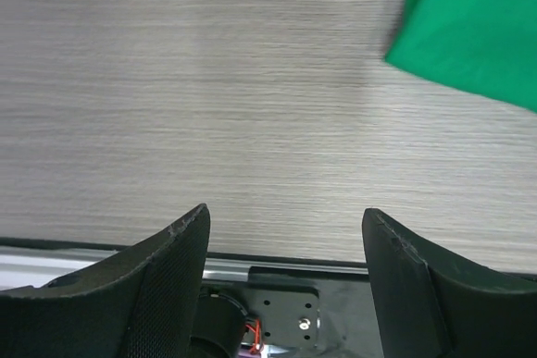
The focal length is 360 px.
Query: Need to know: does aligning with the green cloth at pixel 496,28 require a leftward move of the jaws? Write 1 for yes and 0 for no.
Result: 0
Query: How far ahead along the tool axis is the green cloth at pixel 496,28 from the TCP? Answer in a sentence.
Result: Only counting the approach direction, the green cloth at pixel 496,28 is forward of the fingertip plane by 6.1 inches.
